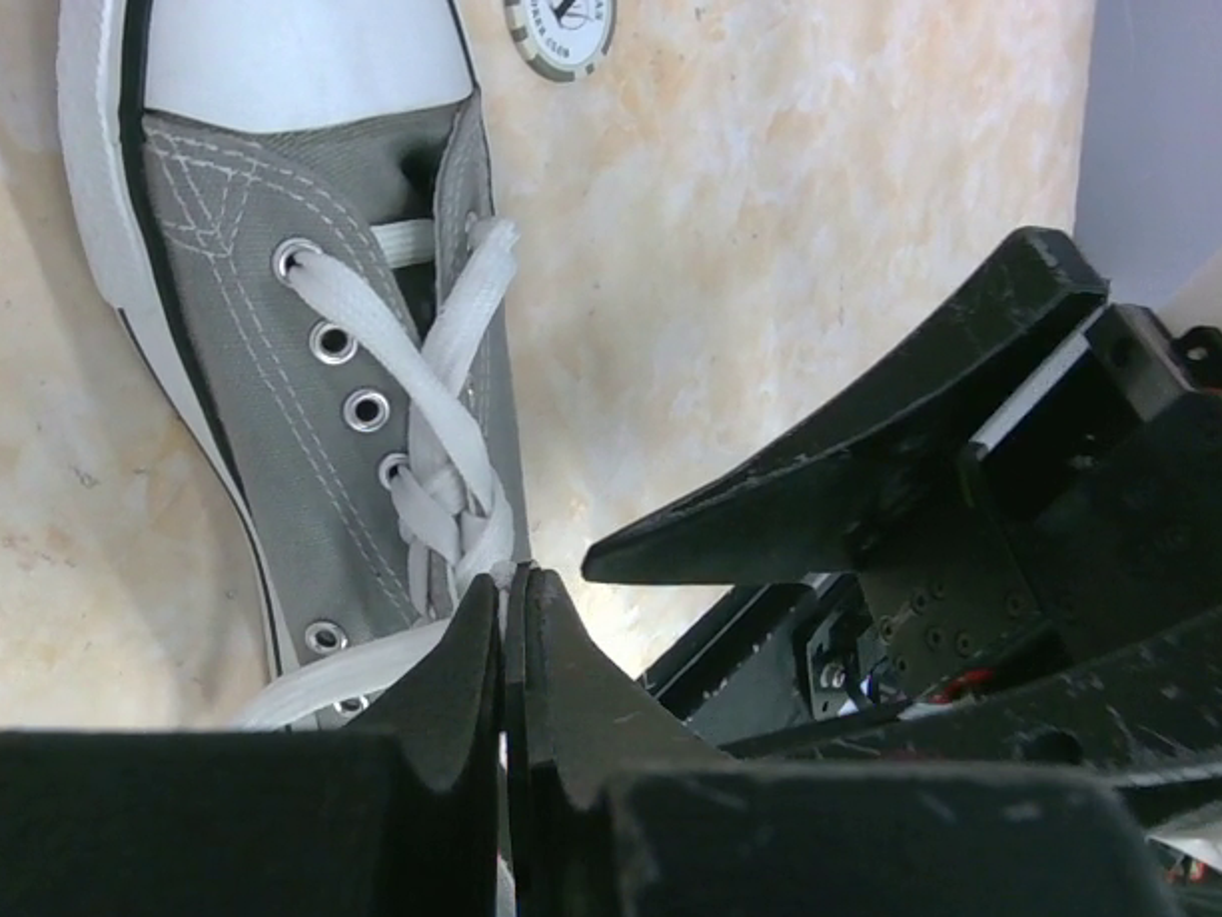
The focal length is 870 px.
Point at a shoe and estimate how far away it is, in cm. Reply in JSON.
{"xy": [296, 238], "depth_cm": 15.3}
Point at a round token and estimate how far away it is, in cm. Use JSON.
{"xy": [550, 44], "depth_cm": 23.2}
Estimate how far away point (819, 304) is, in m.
0.364
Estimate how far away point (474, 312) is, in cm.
16.7
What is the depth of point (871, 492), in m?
0.203
